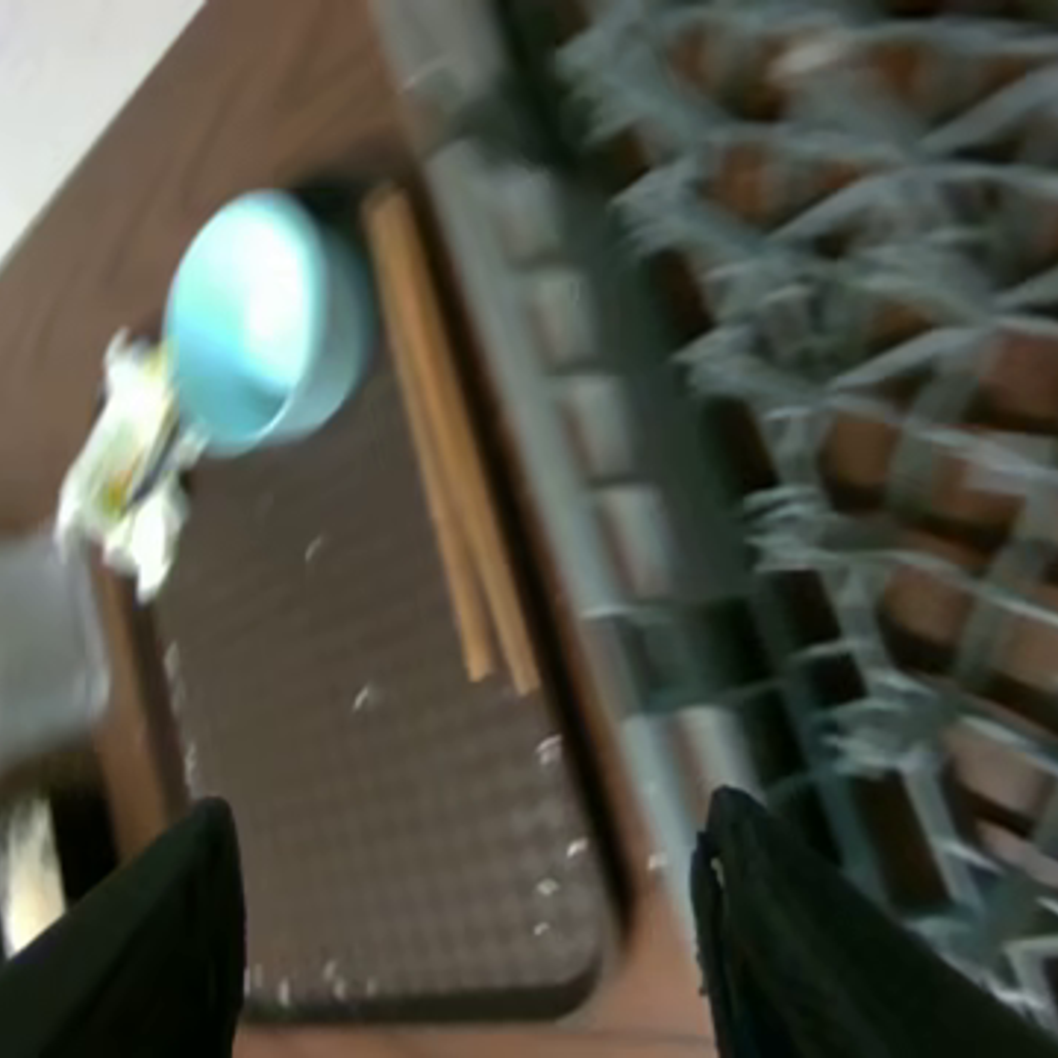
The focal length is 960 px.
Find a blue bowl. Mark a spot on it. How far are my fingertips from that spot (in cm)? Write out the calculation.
Where the fingertips would meet: pixel (450, 874), depth ≈ 9.5 cm
Blue bowl: pixel (268, 298), depth ≈ 50.1 cm
Forward = object depth - fingertip depth = 50.1 - 9.5 = 40.6 cm
Right of the fingertips ≈ -9.6 cm
Down from the fingertips ≈ -15.4 cm
Total distance = √(forward² + right² + down²) = √(40.6² + (-9.6)² + (-15.4)²) = 44.5 cm
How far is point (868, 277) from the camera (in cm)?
29.7
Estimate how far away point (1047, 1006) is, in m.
0.275
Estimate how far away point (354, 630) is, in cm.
47.4
